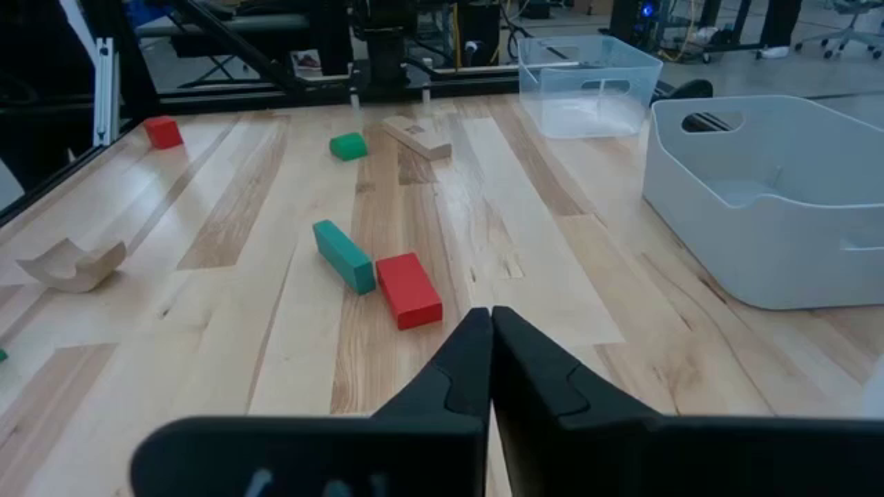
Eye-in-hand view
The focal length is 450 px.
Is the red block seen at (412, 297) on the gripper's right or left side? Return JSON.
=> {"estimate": "left"}
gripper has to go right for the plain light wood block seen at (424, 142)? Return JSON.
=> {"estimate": false}
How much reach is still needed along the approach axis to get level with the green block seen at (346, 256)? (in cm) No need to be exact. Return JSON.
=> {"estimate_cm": 20}
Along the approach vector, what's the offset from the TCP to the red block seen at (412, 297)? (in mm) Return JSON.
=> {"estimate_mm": 165}
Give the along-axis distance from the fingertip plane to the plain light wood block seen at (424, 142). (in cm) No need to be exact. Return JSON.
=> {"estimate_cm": 43}
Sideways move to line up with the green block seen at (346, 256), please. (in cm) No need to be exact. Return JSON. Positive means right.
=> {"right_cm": -8}
